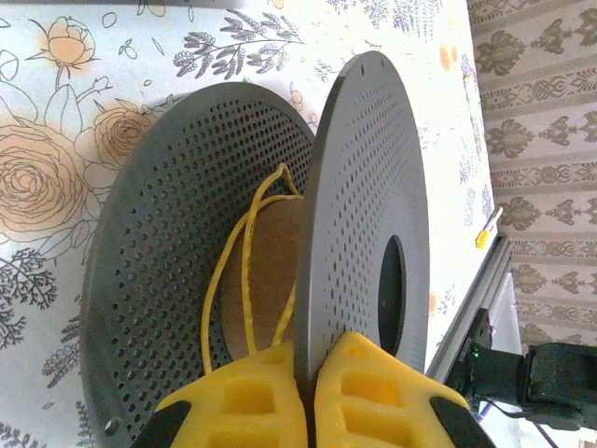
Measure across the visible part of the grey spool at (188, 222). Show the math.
Physical size ≈ 15.4 cm
Edges: (88, 406), (262, 88)
Size in pixels = sqrt((262 - 88)^2 + (406 - 88)^2) = 362 px
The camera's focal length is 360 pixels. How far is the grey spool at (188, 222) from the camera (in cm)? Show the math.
Depth = focal length * physical size / size in pixels = 360 * 15.4 / 362 = 15.3 cm
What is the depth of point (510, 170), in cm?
64.3
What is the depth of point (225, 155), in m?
0.163
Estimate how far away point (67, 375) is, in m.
0.139
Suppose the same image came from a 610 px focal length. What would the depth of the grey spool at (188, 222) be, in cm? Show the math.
Depth = focal length * physical size / size in pixels = 610 * 15.4 / 362 = 26.0 cm
